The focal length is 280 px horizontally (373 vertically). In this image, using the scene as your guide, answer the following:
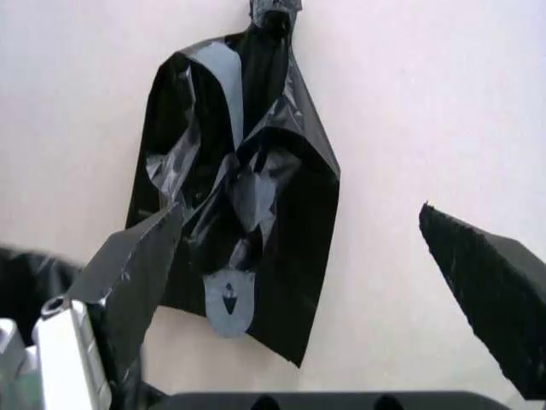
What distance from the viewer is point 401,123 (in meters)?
0.423

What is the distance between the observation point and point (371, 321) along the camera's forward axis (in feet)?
1.520

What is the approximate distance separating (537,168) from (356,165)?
25.8 cm

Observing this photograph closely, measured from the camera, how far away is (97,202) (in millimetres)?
510

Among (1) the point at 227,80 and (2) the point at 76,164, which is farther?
(2) the point at 76,164

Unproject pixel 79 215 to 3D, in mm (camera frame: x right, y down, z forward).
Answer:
(-358, 13, 519)

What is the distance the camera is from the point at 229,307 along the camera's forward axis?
13.61 inches

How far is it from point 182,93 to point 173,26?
0.188 meters

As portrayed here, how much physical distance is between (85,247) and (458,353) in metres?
0.675

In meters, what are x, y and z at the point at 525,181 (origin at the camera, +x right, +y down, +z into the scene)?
(0.380, -0.027, 0.406)

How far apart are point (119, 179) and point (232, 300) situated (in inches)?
11.81

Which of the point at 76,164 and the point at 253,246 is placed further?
the point at 76,164

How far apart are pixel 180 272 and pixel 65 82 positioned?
13.15 inches

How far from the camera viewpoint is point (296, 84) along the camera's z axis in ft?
1.244

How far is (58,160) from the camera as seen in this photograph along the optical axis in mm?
512

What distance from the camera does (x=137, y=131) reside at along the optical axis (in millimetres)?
485

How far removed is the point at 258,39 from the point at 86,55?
1.048ft

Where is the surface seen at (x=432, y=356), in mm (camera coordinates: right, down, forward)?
(270, 187, 455)

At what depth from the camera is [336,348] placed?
47.8cm

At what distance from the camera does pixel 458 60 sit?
40.2cm

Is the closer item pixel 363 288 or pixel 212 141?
pixel 212 141
